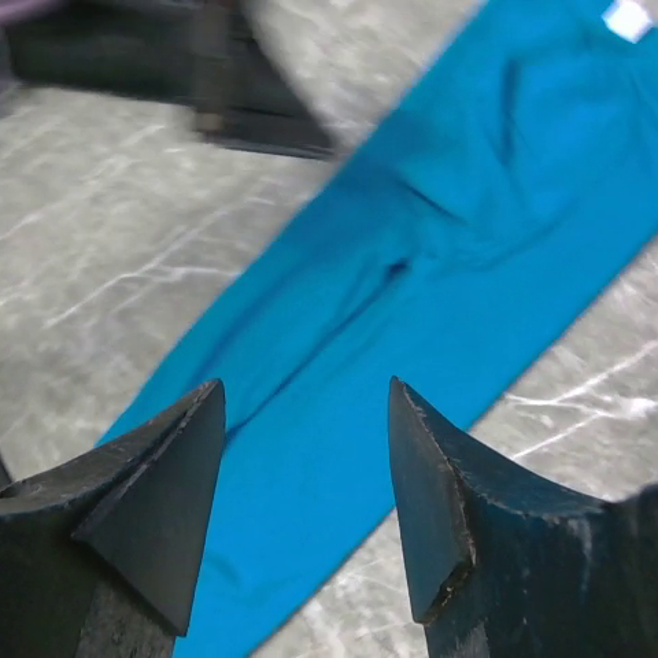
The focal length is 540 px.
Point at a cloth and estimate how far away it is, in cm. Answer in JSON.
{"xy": [554, 137], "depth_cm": 38.7}
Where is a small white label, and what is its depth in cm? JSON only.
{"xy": [628, 19], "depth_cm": 39.0}
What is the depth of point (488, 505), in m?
0.07
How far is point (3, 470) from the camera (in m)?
0.53
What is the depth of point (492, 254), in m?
0.38
